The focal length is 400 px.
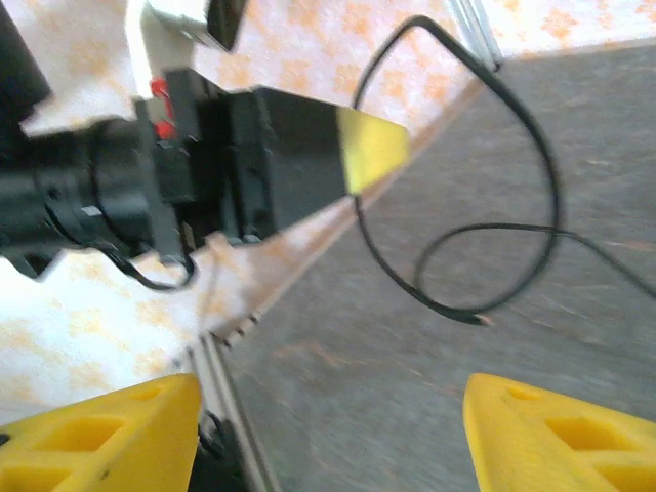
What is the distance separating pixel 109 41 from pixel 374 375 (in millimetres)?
534

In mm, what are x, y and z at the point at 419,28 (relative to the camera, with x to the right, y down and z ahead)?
(155, -379, 703)

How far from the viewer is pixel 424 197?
0.587 metres

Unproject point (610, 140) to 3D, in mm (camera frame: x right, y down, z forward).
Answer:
(315, -115, 449)

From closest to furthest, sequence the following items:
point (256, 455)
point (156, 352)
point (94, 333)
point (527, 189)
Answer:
point (256, 455) < point (527, 189) < point (94, 333) < point (156, 352)

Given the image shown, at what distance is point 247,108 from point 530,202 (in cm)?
39.9

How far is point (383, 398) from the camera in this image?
39.8cm

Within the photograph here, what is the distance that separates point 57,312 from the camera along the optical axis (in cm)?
58.9

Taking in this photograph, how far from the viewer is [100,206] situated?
16.4 centimetres

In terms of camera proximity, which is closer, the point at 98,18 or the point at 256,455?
the point at 256,455

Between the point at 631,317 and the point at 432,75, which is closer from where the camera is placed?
the point at 631,317

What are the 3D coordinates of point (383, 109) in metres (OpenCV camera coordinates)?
(0.093, -0.241, 0.722)

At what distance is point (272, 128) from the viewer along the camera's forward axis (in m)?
0.155

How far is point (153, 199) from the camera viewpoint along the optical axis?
14.0 centimetres

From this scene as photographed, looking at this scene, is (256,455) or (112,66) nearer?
(256,455)

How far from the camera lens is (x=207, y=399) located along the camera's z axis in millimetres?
567

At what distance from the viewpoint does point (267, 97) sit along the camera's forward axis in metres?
0.153

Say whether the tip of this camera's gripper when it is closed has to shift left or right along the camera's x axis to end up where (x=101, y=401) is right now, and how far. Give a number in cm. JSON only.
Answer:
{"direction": "left", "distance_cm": 4.4}

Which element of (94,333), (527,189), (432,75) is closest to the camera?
(527,189)

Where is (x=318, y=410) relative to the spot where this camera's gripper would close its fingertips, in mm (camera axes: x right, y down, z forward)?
(-16, 149, 344)

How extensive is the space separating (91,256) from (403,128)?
569 mm

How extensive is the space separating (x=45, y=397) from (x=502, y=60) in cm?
97.7

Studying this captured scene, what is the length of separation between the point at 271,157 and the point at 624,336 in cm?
31.1

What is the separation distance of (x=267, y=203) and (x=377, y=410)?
30.1 cm

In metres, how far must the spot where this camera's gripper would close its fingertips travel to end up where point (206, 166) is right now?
0.096

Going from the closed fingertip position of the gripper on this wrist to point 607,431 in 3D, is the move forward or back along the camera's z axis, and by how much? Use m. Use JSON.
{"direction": "back", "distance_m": 0.026}

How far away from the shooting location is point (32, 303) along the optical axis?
57.1 centimetres
